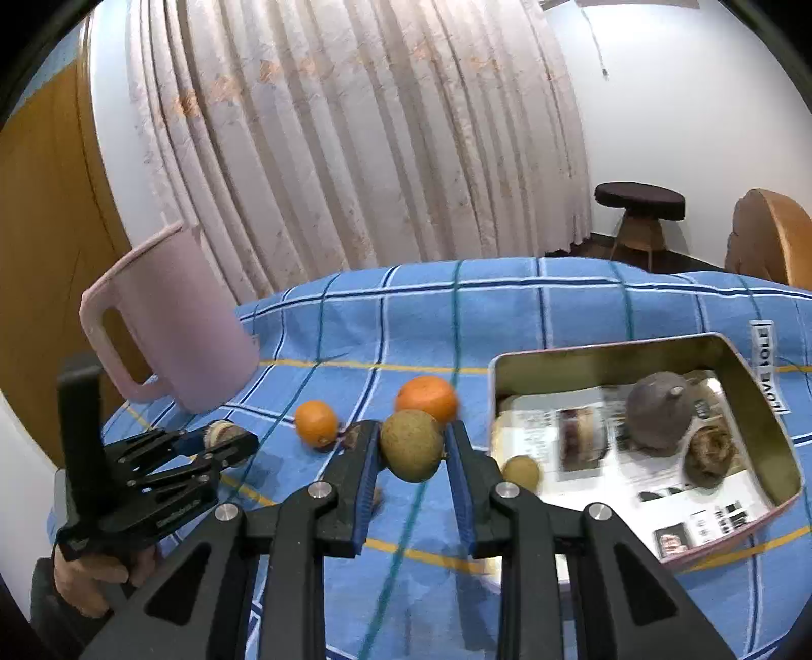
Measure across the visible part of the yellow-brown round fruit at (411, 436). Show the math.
Real size: about 2.8 cm
Edge pixels: (411, 409), (411, 482)
Size in pixels = 482 - 409 = 73 px
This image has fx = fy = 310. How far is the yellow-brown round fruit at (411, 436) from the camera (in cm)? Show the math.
Depth = focal length * real size / size in pixels = 310 * 2.8 / 73 = 11.9 cm
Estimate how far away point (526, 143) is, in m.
1.379
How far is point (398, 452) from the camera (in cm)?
10.9
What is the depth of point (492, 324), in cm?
26.4
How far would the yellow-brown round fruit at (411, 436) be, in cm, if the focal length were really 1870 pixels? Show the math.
Depth = focal length * real size / size in pixels = 1870 * 2.8 / 73 = 71.7 cm
